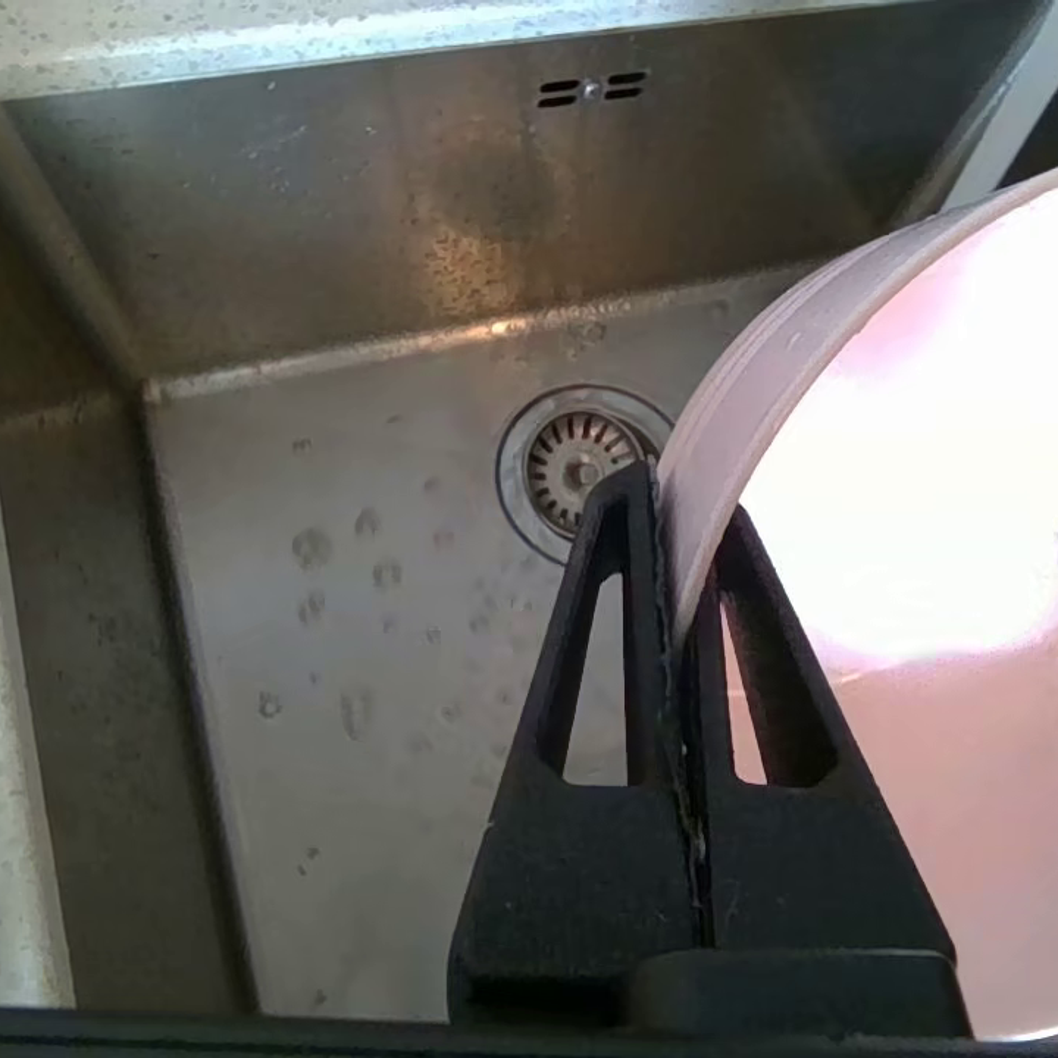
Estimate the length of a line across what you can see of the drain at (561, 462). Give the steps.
Actual span ≈ 10.1 cm
Edge pixels: (511, 520), (624, 391)
Span in pixels = √((624 - 511)² + (520 - 391)²) = 171 px
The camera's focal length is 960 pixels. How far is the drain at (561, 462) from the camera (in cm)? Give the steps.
Distance = focal length × actual span / span in pixels = 960 × 10.1 / 171 = 56.7 cm
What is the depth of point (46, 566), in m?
0.328
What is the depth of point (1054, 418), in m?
0.161
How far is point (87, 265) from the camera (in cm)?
41.7
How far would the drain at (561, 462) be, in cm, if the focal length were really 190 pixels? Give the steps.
Distance = focal length × actual span / span in pixels = 190 × 10.1 / 171 = 11.2 cm
